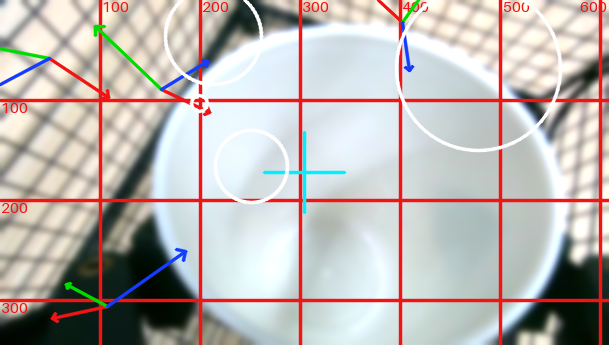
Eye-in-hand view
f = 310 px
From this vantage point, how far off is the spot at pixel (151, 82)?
7.6 inches.
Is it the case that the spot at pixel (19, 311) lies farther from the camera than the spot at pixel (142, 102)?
Nope.
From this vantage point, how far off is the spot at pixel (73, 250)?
6.3 inches.
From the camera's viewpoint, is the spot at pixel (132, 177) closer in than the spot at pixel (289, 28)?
Yep.
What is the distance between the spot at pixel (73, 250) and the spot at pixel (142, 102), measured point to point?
3.6 inches.
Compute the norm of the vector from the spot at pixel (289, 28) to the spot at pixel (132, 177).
5.3 inches.
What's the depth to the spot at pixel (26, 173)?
6.9 inches.
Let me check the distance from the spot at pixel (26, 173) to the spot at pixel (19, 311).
2.9 inches.
